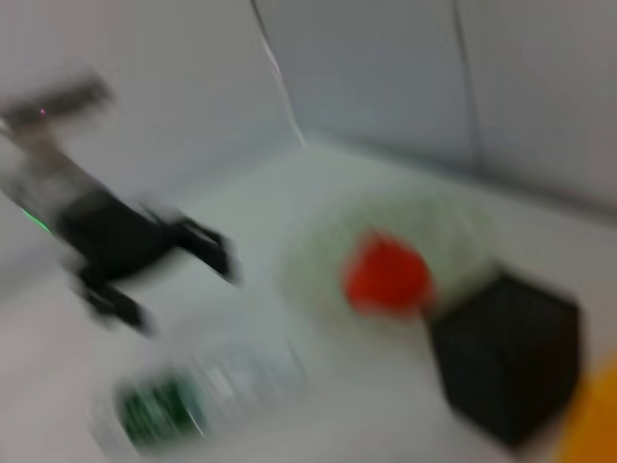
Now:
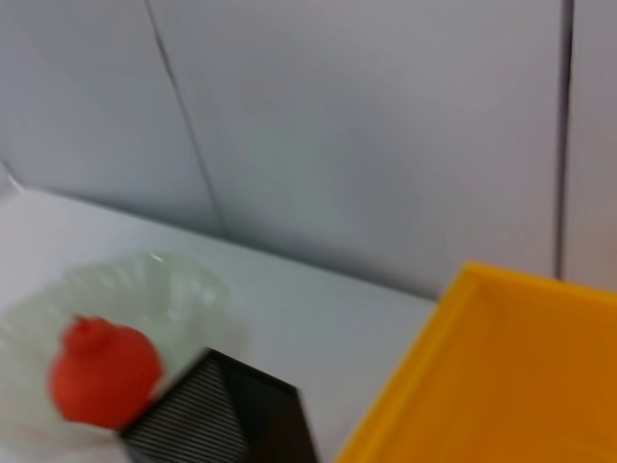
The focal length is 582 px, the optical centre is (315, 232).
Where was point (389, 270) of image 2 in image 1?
out of view
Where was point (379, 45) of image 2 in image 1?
out of view
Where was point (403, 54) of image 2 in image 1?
out of view
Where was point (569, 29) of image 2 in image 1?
out of view
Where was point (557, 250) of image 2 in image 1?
out of view
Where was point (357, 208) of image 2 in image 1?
out of view
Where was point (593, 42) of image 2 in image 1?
out of view
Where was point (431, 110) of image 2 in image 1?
out of view
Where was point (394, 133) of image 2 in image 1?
out of view
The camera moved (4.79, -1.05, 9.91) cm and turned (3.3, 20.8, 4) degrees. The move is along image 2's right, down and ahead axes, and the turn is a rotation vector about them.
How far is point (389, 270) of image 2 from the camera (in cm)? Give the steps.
In image 1: out of view, so can't triangulate
Depth by eye ≈ 54.7 cm
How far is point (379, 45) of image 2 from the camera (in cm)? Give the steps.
In image 1: out of view, so can't triangulate
Depth by eye ≈ 41.8 cm
